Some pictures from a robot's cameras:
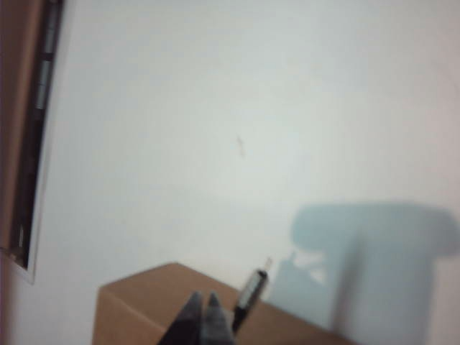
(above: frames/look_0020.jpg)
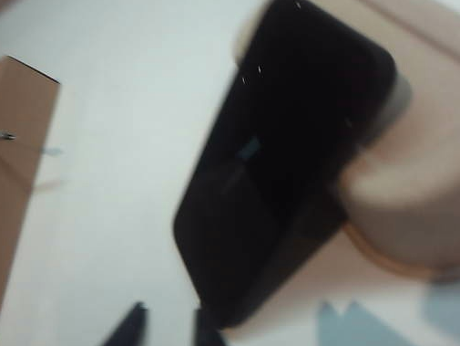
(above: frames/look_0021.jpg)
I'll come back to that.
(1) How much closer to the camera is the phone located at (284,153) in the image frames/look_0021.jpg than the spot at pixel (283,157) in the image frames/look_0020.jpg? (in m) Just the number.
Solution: 0.034
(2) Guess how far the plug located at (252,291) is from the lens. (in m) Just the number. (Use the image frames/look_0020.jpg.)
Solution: 0.145
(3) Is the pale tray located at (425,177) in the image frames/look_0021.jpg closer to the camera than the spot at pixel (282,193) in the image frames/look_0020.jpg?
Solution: Yes
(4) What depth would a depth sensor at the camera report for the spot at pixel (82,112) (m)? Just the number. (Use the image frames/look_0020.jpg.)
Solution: 0.335
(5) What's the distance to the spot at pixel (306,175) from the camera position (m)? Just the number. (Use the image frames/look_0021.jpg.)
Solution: 0.164
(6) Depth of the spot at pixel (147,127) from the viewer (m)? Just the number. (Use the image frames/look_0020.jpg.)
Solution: 0.280
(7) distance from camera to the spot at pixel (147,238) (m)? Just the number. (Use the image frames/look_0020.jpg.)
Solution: 0.278
